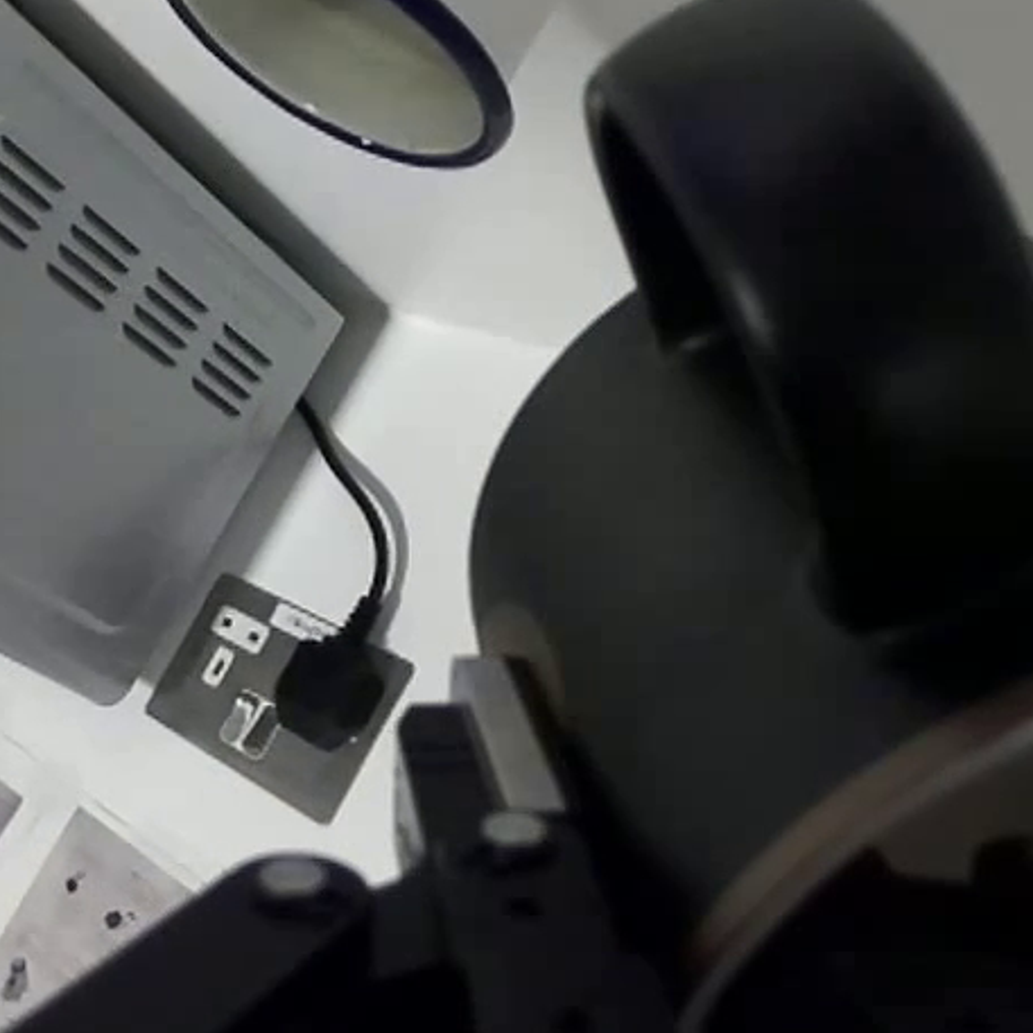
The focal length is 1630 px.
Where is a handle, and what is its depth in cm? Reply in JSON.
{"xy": [792, 168], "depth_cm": 11.7}
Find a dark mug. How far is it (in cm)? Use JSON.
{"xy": [943, 579], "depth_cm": 12.1}
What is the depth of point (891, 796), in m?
0.114
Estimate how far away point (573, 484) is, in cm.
16.4
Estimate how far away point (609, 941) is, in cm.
10.9
